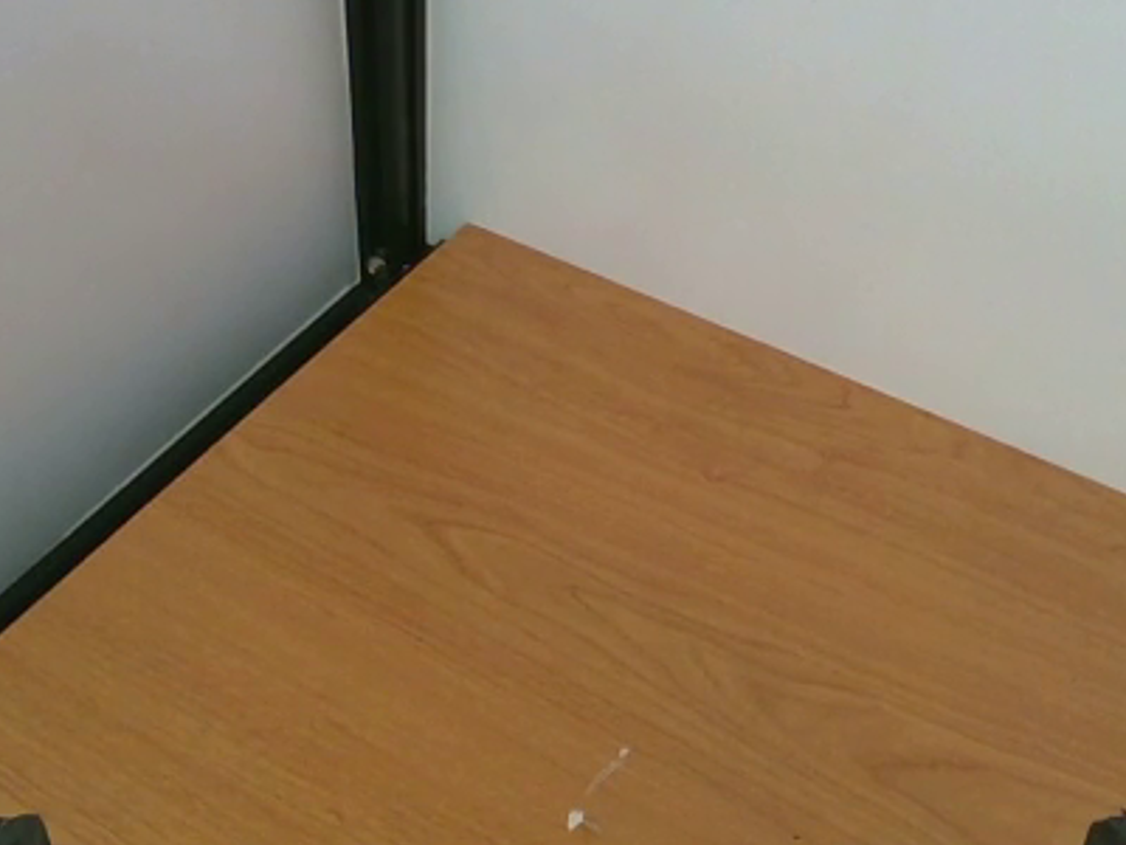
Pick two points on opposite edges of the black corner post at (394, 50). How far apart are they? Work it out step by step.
Real size: about 3.7 cm
Opposite edges: (351, 50), (424, 50)
Size in the image = 424 - 351 = 73 px
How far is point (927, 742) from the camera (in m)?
0.422
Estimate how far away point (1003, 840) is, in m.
0.397
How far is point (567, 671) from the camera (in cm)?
42.8
